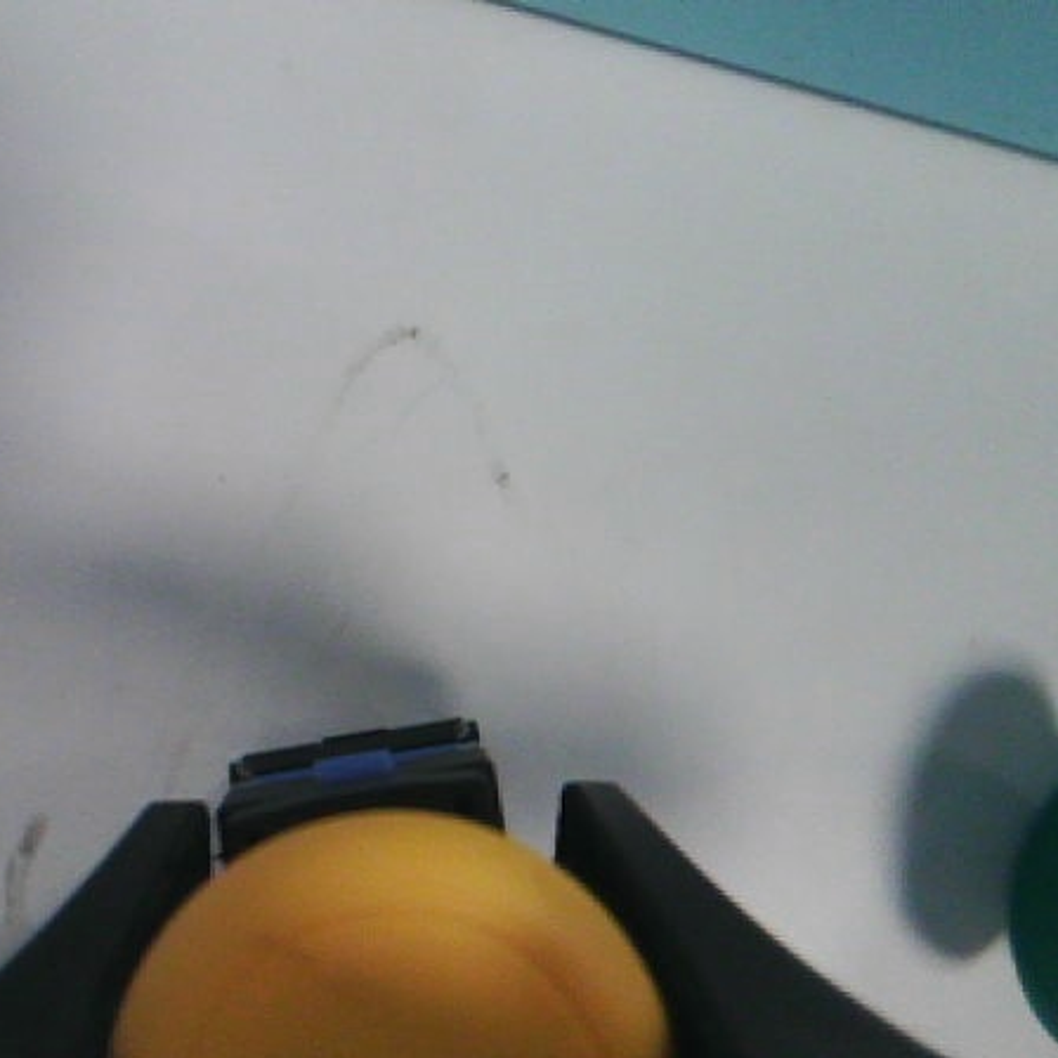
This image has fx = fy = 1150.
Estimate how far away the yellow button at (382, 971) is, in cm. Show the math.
Physical span ~ 3.3 cm
Opposite edges: (138, 971), (648, 971)
Span in pixels = 648 - 138 = 510 px
Depth = focal length * physical span / span in pixels = 1150 * 3.3 / 510 = 7.4 cm
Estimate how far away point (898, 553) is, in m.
0.158
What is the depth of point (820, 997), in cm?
7.0
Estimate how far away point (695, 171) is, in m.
0.160
